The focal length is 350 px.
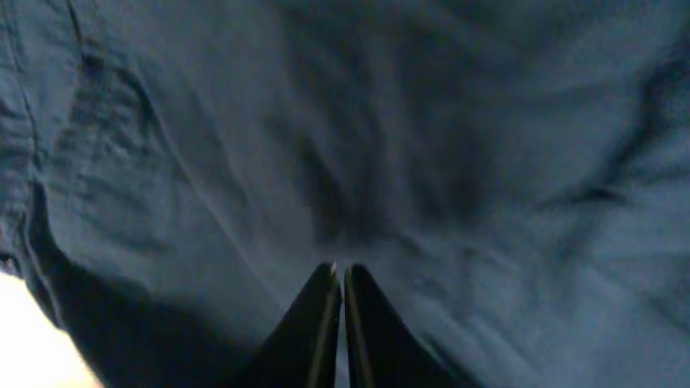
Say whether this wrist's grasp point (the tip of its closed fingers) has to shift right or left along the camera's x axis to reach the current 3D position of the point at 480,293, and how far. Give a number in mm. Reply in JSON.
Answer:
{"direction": "right", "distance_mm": 50}

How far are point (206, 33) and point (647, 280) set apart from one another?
177mm

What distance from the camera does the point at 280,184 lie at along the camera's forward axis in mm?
137

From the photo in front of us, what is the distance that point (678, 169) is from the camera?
0.097 m

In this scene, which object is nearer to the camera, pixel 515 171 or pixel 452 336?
pixel 515 171

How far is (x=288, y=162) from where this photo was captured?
5.30 inches

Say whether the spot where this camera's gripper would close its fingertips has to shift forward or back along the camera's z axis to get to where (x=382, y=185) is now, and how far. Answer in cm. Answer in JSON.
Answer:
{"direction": "forward", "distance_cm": 3.1}

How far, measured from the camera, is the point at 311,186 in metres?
0.133

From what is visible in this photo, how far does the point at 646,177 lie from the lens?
100mm

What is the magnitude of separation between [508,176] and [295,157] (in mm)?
75

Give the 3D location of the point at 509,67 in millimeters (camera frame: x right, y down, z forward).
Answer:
(51, -39, 107)

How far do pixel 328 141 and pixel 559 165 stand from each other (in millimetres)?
76

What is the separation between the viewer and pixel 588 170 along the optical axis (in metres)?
0.106

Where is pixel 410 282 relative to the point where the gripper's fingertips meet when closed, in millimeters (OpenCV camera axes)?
(26, -1, 37)

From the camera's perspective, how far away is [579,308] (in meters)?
0.115

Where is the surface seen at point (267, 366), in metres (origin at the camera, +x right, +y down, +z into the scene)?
(-0.011, 0.025, 0.051)

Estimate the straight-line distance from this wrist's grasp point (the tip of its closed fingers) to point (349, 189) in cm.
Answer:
5.0

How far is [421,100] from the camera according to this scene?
0.116 metres

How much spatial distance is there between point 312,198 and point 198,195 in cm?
5.5

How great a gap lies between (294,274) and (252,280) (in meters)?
0.023

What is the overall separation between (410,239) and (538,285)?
45 mm

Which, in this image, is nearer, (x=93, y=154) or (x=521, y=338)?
(x=521, y=338)

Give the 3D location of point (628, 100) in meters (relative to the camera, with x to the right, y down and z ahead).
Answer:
(0.082, -0.026, 0.099)

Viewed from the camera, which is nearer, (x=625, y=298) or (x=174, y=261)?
(x=625, y=298)

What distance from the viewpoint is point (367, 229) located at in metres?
0.130

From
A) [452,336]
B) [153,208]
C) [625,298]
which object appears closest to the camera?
[625,298]

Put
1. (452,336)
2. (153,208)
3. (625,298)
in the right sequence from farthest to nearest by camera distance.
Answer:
(153,208) → (452,336) → (625,298)
